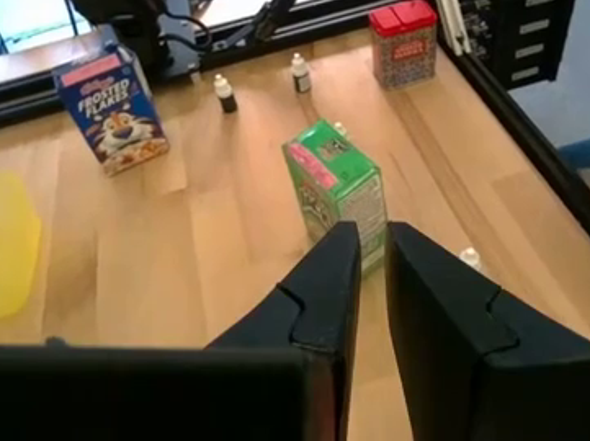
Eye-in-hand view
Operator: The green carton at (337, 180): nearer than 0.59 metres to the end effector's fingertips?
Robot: Yep
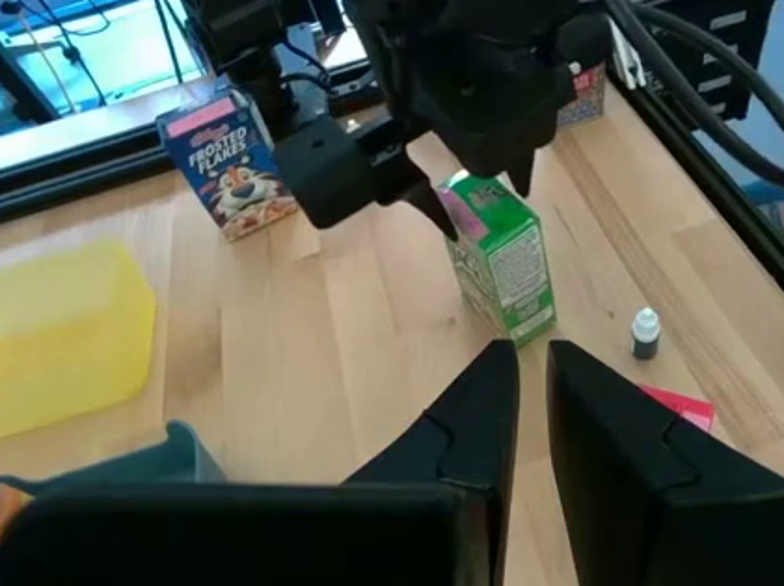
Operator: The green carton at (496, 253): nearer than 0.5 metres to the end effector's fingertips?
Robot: Yep
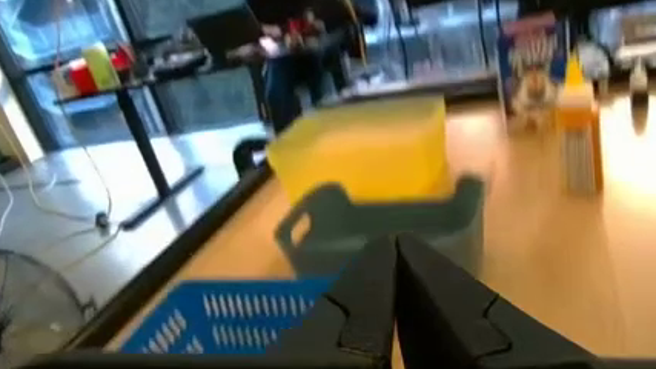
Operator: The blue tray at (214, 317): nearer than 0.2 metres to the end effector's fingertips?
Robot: Nope
